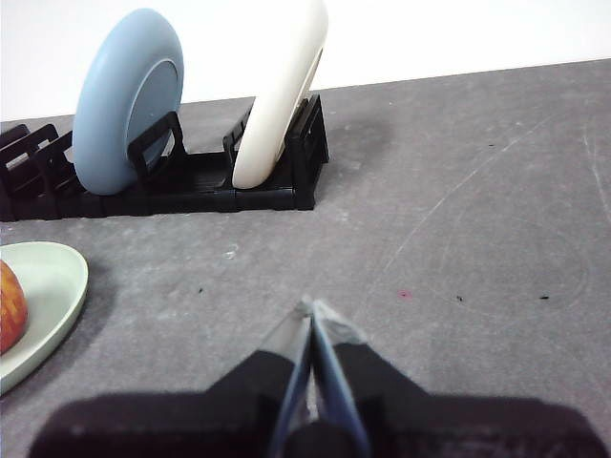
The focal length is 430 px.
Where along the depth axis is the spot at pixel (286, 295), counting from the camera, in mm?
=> ~323 mm
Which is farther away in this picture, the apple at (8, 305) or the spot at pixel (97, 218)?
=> the spot at pixel (97, 218)
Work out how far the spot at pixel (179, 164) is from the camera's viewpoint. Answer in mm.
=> ~520 mm
